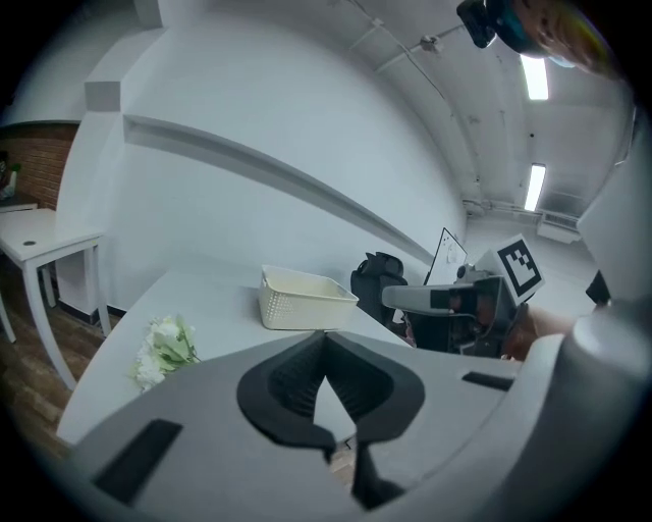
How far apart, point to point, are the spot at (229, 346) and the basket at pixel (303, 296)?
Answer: 244 millimetres
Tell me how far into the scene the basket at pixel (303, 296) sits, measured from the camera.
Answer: 457 millimetres
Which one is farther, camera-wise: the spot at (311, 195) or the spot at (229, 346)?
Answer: the spot at (311, 195)
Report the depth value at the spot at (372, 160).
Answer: 1256 millimetres
